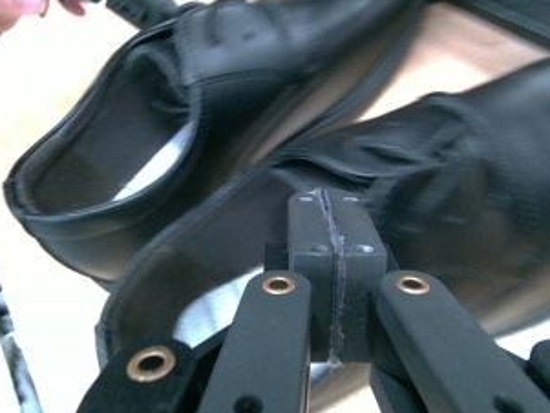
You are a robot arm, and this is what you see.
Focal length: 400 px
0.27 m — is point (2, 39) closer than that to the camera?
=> no
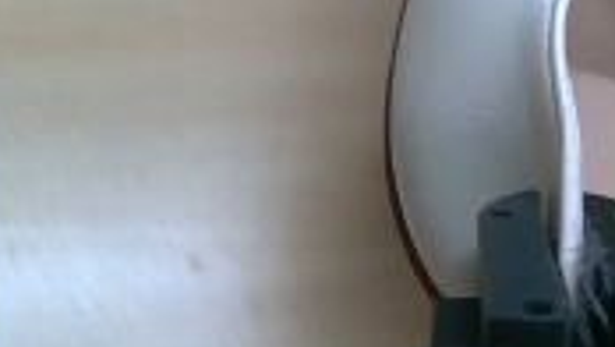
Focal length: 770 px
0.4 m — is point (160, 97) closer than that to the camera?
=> yes
